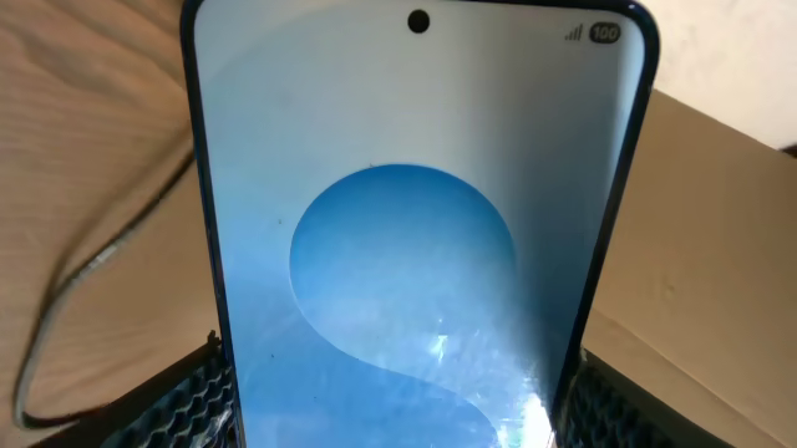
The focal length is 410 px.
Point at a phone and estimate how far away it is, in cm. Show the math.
Location: (416, 126)
Endpoints: (207, 224), (612, 224)
Size in the image = 612 - 207 = 405 px
Actual size: about 7.5 cm
Distance from the camera = focal length * actual size / size in the image = 410 * 7.5 / 405 = 7.6 cm
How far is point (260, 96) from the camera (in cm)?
6.9
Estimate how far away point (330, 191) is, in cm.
7.4
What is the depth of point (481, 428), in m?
0.09
